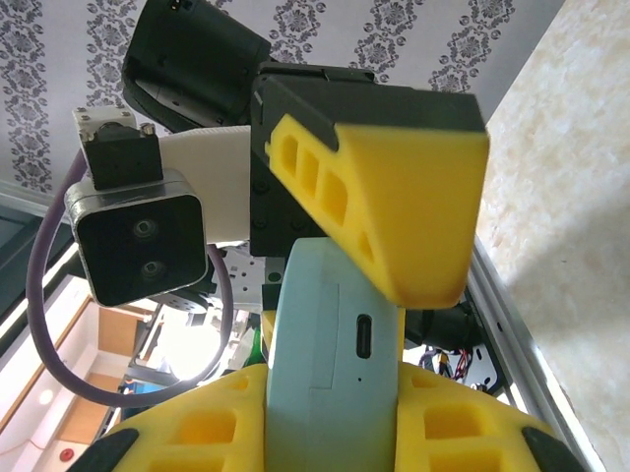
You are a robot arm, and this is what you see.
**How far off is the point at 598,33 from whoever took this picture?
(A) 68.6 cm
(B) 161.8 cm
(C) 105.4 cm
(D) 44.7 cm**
(D)

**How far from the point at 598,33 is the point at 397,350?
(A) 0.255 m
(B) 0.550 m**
(B)

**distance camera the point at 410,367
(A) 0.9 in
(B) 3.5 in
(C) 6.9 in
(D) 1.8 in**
(B)

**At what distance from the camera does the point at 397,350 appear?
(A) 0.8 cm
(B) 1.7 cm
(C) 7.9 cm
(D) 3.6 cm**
(C)

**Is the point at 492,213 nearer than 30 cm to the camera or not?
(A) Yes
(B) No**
(B)

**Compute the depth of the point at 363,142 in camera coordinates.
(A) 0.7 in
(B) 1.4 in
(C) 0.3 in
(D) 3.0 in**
(D)

